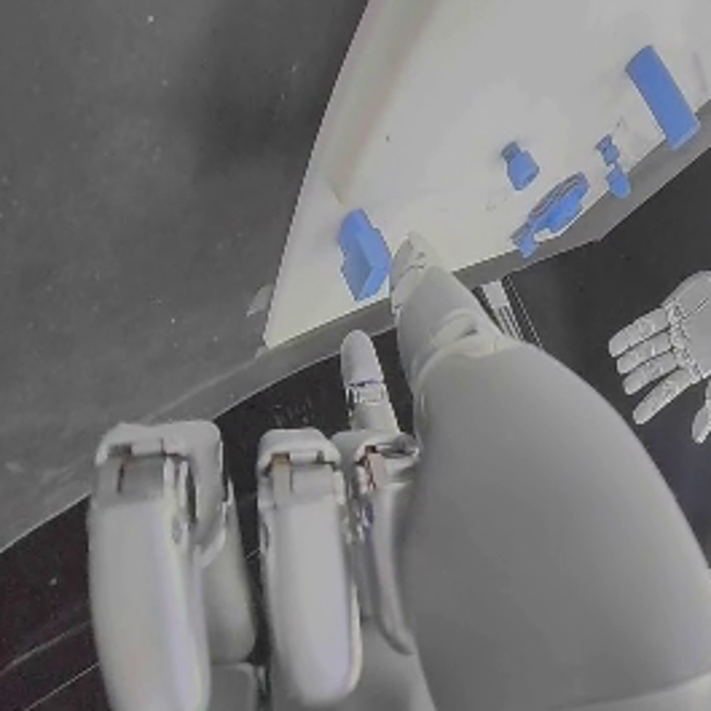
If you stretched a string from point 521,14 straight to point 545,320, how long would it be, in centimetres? around 109.9 cm
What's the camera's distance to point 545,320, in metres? around 1.027 m
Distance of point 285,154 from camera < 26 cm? yes
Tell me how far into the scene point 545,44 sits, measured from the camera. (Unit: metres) around 0.089 m
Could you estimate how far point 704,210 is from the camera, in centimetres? around 63.8 cm
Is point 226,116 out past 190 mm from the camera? no
